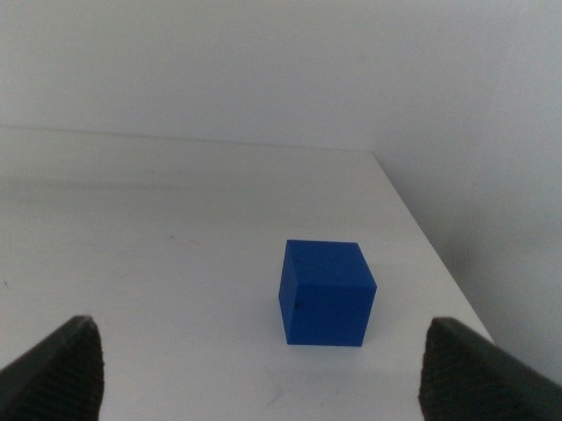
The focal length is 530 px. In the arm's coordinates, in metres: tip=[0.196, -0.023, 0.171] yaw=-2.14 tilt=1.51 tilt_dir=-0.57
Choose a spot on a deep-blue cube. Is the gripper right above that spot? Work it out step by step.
Deep-blue cube: pixel (327, 287)
Going straight down, the gripper lands: below the picture
Gap right in the picture: about 0.054 m
Gap up in the picture: about 0.182 m
Picture right, in the arm's axes = (cos(yaw), sin(yaw)) = (cos(-2.14), sin(-2.14)) = (-0.539, -0.842)
Picture up, in the arm's axes = (-sin(yaw), cos(yaw)) = (0.842, -0.539)
Move = gap right * picture right + gap up * picture up = 0.054 * (-0.539, -0.842) + 0.182 * (0.842, -0.539) = (0.124, -0.144) m
Goal = tip + move = (0.196, -0.023) + (0.124, -0.144) = (0.320, -0.167) m
Distance to move = sqrt(0.124^2 + (-0.144)^2) = 0.190 m
Lined up (within 0.02 m)? 0.190 >= 0.02, so no
